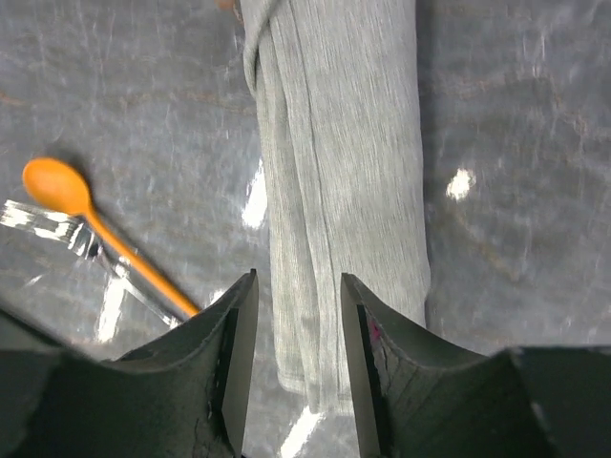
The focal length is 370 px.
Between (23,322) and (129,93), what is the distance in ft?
0.82

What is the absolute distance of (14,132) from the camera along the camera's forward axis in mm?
265

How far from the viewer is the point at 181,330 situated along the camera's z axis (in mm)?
90

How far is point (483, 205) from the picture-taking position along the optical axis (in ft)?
0.61

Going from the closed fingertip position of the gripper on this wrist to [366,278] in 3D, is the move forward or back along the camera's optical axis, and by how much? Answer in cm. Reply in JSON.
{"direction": "forward", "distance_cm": 4.8}

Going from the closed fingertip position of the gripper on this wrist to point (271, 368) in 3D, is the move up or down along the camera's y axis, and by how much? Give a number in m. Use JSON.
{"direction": "down", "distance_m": 0.078}

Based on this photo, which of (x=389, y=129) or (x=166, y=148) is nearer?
(x=389, y=129)

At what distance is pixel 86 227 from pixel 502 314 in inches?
11.07

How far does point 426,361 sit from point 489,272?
151 mm

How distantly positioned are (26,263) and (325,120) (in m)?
0.29

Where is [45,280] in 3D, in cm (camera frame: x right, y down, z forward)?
(-21.6, 4.2, 30.8)

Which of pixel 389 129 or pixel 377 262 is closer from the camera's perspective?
pixel 389 129

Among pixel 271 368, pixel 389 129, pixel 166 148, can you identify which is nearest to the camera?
pixel 389 129

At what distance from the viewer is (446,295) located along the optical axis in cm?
20.8

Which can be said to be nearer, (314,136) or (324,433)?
(314,136)

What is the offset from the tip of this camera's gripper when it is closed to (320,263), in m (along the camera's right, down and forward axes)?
(0.011, -0.002, 0.057)

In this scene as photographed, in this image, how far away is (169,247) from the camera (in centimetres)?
25.7

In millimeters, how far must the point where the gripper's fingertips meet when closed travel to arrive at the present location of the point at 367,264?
58

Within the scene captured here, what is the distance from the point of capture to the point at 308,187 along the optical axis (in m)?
0.19

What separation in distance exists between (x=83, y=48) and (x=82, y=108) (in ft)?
0.12

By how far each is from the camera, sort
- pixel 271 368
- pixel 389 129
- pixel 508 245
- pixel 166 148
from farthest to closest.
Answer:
pixel 271 368 > pixel 166 148 > pixel 508 245 > pixel 389 129

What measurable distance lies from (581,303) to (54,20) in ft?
1.11

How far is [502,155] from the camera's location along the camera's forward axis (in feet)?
0.58

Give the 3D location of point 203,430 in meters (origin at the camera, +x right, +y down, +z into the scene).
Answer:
(-0.018, 0.037, 0.068)

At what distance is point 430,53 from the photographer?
0.17 metres

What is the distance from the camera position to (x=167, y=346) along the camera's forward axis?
79mm

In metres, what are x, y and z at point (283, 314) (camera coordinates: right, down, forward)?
(-0.012, 0.050, 0.221)
